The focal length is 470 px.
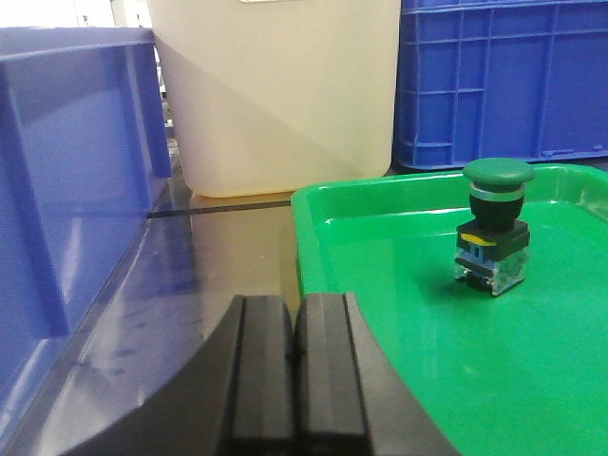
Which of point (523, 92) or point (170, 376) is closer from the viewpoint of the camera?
point (170, 376)

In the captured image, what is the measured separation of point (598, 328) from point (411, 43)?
321mm

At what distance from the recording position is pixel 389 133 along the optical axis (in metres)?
0.489

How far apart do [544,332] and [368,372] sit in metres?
0.209

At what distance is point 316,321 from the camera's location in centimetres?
9.5

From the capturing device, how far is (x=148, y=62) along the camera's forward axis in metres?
0.451

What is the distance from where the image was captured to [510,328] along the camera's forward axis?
254mm

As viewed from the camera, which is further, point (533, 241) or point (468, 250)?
point (533, 241)

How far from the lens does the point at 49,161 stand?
0.251 metres

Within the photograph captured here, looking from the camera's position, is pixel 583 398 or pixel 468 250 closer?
pixel 583 398

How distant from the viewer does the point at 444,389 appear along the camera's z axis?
216 millimetres

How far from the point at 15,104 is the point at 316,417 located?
0.662ft

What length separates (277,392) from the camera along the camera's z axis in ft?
0.252

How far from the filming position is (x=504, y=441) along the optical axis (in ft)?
0.614

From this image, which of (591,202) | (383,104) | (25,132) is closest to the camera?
(25,132)

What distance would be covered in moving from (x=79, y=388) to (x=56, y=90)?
15.9 centimetres

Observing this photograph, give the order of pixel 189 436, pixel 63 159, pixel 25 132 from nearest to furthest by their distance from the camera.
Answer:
pixel 189 436
pixel 25 132
pixel 63 159

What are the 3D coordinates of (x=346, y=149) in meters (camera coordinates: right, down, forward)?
(0.054, -0.059, 0.469)

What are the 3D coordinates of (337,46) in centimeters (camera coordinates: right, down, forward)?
(4.1, -14.8, 42.8)

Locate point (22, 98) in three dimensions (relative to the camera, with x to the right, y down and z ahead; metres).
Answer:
(-0.128, -0.052, 0.224)

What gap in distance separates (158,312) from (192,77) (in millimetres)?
229

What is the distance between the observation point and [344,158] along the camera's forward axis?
0.472 meters

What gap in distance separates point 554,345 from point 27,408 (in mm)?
257
